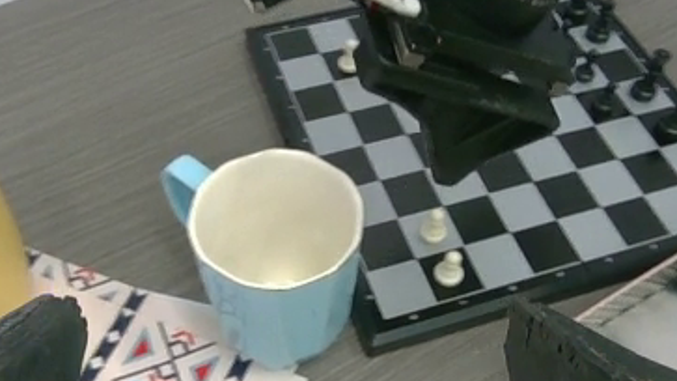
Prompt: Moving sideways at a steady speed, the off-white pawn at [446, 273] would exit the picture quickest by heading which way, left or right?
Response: Right.

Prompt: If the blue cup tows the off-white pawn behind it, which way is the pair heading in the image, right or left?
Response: Left.

